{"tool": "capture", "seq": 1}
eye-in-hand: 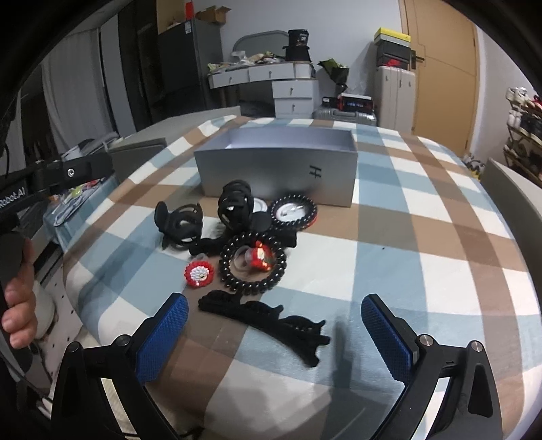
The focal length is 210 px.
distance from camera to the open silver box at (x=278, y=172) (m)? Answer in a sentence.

The z-distance from the camera to the open silver box at (x=278, y=172) is 0.213 m.

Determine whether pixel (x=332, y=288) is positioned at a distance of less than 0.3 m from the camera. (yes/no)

yes

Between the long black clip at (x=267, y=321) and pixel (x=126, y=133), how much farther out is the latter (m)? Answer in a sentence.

The extra depth of pixel (x=126, y=133) over the long black clip at (x=267, y=321) is 2.030 m.

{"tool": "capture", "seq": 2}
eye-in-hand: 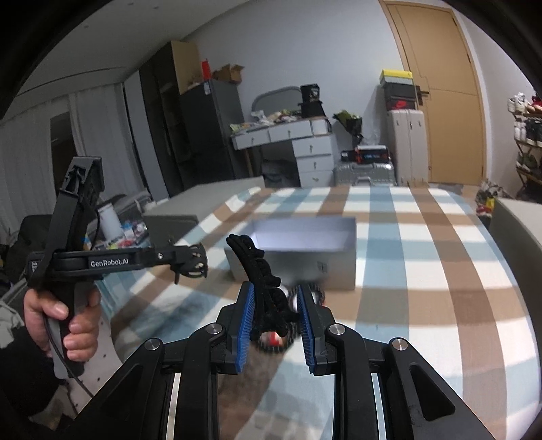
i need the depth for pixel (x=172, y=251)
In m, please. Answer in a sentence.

Pixel (x=172, y=251) sits 0.191 m from the camera.

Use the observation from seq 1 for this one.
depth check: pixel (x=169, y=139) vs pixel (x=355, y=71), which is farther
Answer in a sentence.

Of pixel (x=169, y=139) and pixel (x=355, y=71), the one farther from the camera is pixel (x=355, y=71).

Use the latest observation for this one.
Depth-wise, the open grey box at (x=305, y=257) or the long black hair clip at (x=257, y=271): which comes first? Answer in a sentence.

Between the long black hair clip at (x=257, y=271) and the open grey box at (x=305, y=257), the nearer to the camera turns out to be the long black hair clip.

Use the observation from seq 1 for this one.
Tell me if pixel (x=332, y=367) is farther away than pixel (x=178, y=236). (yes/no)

no

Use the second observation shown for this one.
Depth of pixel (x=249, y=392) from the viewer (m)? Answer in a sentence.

Looking through the camera, pixel (x=249, y=392) is about 0.159 m away.

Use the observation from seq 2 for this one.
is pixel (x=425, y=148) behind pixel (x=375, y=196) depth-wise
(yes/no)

yes

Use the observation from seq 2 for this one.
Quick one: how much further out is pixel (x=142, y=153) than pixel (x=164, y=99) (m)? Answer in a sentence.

The range offset of pixel (x=142, y=153) beyond pixel (x=164, y=99) is 0.539 m.

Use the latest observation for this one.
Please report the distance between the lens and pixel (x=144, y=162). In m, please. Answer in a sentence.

Pixel (x=144, y=162) appears at a camera distance of 2.591 m.

